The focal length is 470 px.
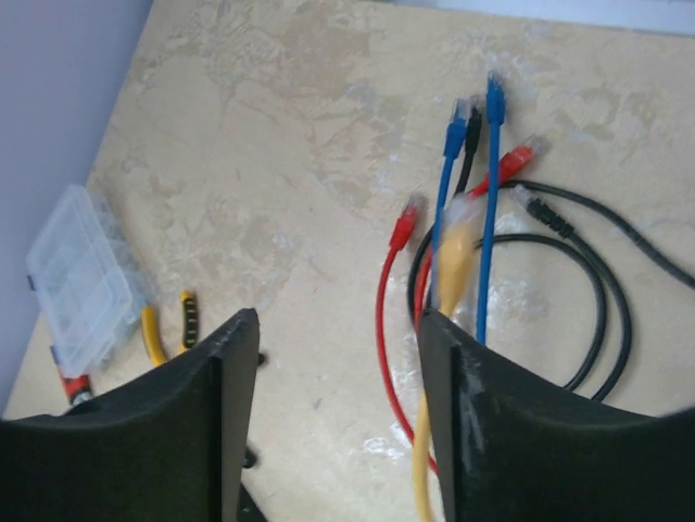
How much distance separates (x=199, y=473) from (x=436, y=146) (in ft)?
1.050

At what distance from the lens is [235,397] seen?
11.0 cm

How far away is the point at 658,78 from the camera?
0.942 feet

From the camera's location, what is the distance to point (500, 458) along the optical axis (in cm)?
7.5

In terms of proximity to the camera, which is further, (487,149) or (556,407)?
(487,149)

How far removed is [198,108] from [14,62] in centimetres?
25.3

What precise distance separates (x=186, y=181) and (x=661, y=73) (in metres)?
0.439

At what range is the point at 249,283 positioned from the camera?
1.468 feet

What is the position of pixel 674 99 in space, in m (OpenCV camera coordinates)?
(0.195, -0.096, 0.281)

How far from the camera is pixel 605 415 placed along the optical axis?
67 millimetres

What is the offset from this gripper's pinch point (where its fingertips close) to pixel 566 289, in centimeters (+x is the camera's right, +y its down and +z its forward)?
(14.1, -1.0, 14.9)

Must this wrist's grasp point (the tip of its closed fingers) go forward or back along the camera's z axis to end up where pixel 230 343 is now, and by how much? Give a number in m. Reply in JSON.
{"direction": "back", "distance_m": 0.039}

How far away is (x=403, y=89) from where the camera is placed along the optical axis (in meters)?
0.386

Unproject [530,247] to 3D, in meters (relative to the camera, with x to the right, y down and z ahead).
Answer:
(0.121, -0.009, 0.313)

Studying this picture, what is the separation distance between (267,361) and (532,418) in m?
0.376

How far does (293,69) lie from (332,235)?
177mm

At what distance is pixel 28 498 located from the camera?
0.141 feet

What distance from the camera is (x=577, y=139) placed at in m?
0.307

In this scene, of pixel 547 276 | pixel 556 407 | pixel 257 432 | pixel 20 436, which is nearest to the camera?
pixel 20 436

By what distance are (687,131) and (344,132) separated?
9.69 inches

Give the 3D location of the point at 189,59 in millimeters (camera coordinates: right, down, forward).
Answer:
(-187, -237, 555)

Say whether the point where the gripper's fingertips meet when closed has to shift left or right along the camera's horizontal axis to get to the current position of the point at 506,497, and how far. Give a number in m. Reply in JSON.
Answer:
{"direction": "right", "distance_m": 0.028}

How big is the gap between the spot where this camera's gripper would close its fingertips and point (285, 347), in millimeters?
273

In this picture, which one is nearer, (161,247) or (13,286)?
(161,247)

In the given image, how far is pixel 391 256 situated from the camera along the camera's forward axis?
0.351 meters

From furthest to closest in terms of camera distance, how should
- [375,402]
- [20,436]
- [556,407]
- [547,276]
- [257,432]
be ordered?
[257,432], [375,402], [547,276], [556,407], [20,436]

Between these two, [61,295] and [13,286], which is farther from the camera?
[13,286]
